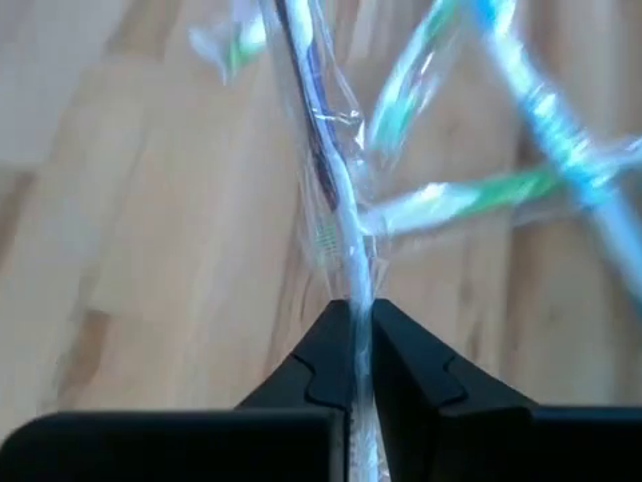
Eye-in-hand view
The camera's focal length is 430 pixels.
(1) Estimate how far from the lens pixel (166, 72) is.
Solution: Pixel (166, 72) sits about 21.9 centimeters away.
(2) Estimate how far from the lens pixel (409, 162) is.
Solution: Pixel (409, 162) sits about 20.3 centimeters away.
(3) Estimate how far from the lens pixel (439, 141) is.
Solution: Pixel (439, 141) sits about 20.6 centimeters away.
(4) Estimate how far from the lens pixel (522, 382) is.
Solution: Pixel (522, 382) sits about 17.4 centimeters away.
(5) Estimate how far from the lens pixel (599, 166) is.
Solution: Pixel (599, 166) sits about 19.7 centimeters away.
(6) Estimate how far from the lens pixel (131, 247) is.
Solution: Pixel (131, 247) sits about 19.2 centimeters away.
